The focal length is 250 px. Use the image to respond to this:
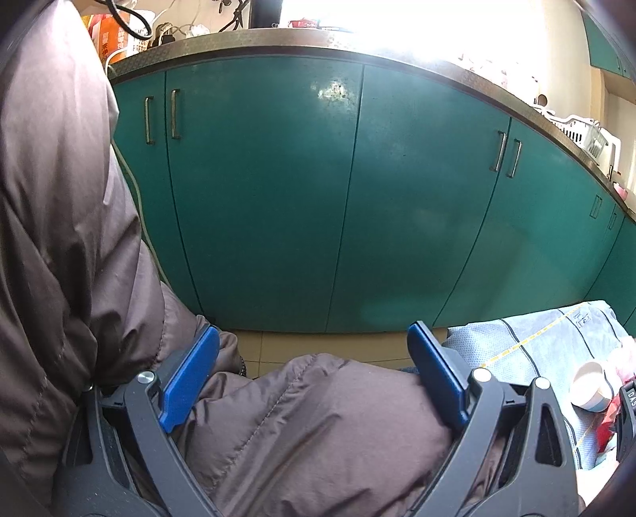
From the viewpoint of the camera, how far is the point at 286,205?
472 millimetres

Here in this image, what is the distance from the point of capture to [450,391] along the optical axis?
67 millimetres

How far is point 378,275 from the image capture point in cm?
59.0

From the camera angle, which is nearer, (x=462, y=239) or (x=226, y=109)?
(x=226, y=109)

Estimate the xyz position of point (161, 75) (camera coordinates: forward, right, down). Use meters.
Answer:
(0.286, -0.281, -0.334)

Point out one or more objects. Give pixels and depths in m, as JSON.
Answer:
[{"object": "cabinets", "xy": [318, 191], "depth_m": 0.458}]

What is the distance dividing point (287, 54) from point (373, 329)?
73.6 cm

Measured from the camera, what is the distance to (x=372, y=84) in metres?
0.34

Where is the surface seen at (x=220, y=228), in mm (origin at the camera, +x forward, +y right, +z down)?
(492, -203, -63)

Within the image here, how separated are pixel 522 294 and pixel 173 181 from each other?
1170 mm

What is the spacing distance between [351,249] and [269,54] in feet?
1.42

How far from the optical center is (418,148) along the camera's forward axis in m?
0.41

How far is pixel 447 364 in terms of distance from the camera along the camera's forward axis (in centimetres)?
7.8

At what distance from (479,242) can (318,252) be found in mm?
430

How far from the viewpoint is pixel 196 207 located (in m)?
0.46

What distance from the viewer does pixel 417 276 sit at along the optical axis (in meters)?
0.60

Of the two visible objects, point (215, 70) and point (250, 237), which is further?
point (250, 237)

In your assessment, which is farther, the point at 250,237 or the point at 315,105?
the point at 250,237
